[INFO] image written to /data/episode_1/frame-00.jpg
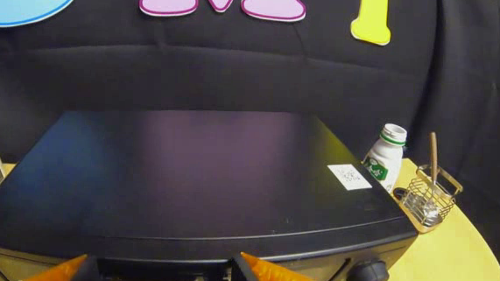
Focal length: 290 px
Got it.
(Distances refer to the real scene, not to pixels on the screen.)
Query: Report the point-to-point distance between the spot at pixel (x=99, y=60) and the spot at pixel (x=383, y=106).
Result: 31.1 in.
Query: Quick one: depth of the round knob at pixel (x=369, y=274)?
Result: 6.9 in.
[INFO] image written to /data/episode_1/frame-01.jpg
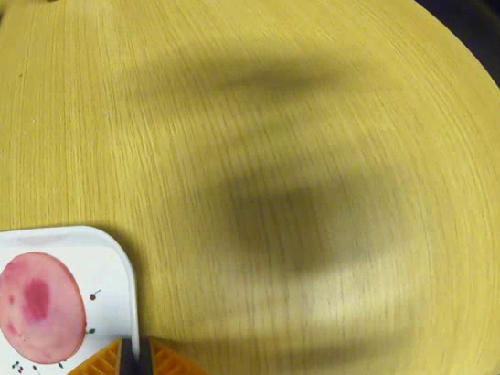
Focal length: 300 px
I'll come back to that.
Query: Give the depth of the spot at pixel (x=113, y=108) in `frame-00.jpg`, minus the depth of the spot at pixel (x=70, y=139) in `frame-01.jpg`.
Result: 16.0 in.
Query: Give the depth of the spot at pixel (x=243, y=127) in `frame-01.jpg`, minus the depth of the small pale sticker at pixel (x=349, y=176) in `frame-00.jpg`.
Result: -3.1 in.
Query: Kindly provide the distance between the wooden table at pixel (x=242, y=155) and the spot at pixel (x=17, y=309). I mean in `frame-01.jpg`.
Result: 7.0 in.
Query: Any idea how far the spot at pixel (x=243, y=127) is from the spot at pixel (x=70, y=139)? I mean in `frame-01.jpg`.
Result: 4.5 in.
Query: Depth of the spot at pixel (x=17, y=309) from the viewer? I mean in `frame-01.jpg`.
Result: 5.2 in.
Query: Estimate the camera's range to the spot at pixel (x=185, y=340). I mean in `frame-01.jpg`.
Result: 5.3 in.
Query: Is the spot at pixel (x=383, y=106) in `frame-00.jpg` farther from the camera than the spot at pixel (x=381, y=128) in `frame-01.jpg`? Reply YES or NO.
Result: YES.
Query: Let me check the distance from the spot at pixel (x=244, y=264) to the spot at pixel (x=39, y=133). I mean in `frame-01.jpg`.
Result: 7.0 in.
